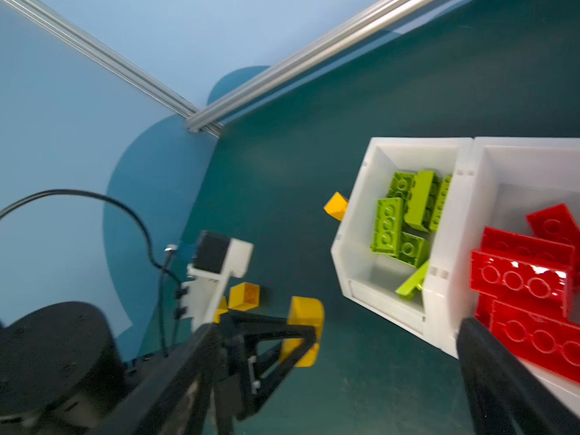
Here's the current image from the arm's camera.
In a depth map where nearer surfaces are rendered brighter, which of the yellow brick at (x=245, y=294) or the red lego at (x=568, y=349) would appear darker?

the yellow brick

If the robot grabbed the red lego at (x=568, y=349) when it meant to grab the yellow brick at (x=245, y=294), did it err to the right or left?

right

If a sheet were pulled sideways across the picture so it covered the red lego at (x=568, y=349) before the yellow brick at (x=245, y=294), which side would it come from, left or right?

right

